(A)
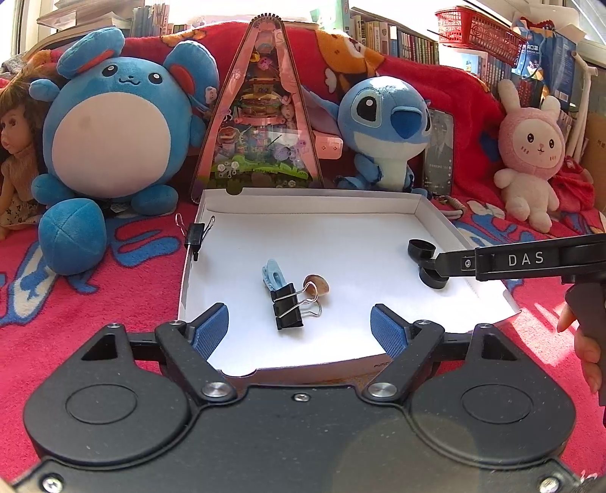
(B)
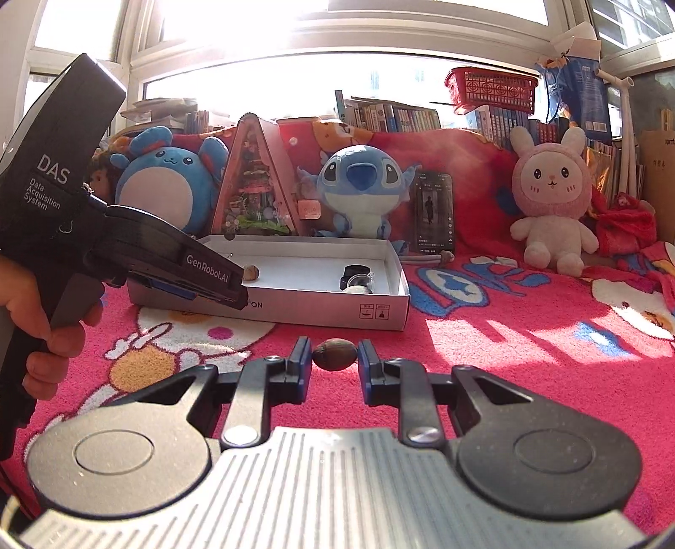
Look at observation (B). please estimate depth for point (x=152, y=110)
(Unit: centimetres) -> It's roughly 60.6 cm from the lens.
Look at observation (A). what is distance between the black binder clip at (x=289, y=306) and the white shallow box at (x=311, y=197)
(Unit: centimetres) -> Just about 16.9 cm.
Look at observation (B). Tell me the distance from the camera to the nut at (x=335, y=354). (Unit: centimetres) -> It's roughly 13.9 cm from the lens.
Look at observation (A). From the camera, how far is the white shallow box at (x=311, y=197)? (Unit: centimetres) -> I'd estimate 34.9 cm.
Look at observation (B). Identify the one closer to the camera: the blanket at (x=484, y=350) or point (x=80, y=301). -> Point (x=80, y=301) is closer to the camera.
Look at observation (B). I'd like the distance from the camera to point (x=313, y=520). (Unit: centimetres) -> About 3.6 cm from the camera.
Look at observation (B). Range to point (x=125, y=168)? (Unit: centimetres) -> Looks like 49.0 cm.
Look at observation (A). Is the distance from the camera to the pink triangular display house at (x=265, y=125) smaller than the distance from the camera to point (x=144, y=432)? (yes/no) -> no
